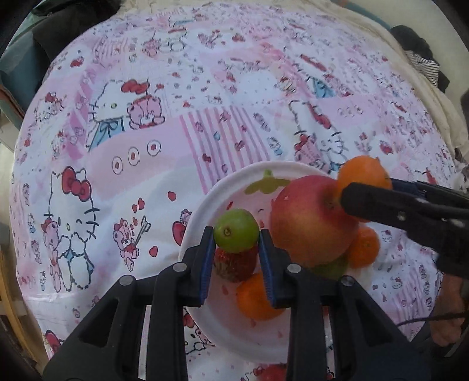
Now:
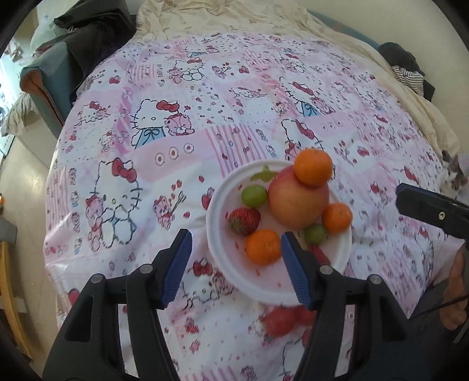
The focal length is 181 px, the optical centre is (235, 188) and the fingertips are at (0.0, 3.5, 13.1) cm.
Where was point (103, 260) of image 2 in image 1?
[66, 306]
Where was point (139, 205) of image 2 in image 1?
[97, 232]
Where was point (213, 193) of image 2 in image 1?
[189, 219]
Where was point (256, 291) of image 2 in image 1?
[248, 347]
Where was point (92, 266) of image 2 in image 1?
[57, 310]
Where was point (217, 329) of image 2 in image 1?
[205, 378]
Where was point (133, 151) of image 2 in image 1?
[86, 155]
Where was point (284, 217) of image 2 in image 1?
[295, 247]
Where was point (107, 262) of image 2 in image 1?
[70, 309]
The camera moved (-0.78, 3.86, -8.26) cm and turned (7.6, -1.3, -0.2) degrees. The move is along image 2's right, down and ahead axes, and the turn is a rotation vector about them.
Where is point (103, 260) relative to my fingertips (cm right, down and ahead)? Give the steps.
In image 1: (66, 306)
Lens distortion: too large to triangulate
Depth ≈ 15.2 cm
Right of the camera ≈ -15.0 cm
Down from the camera ≈ 8.3 cm
Offset = (right, down, depth) − fingertips = (-15.0, 8.3, 15.2) − (0.0, 3.5, 13.1) = (-15.0, 4.8, 2.1) cm
Would closing now pinch that exact spot? no
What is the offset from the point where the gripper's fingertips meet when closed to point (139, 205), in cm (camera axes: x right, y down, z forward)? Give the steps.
In image 1: (97, 232)
Lens distortion: too large to triangulate
Depth ≈ 21.4 cm
Right of the camera ≈ -12.6 cm
Down from the camera ≈ 2.3 cm
Offset = (right, down, depth) − fingertips = (-12.6, 2.3, 21.4) − (0.0, 3.5, 13.1) = (-12.6, -1.2, 8.3) cm
Would closing now pinch that exact spot? no
